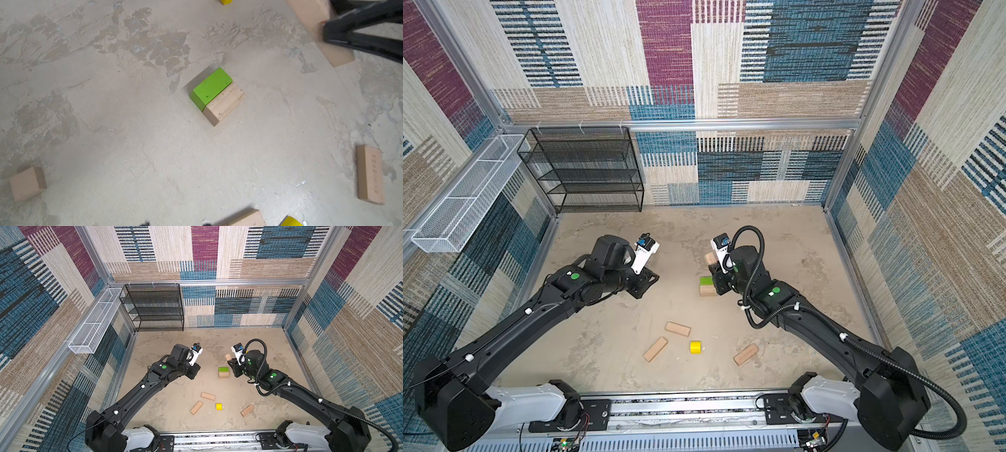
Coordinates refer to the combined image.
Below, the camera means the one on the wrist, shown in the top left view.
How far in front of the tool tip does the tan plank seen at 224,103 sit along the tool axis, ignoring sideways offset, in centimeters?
~20 centimeters

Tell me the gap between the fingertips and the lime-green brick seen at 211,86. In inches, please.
~9 inches

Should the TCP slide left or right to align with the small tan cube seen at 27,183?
left

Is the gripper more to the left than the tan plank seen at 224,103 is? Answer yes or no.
yes

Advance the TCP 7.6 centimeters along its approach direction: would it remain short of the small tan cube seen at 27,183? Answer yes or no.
yes

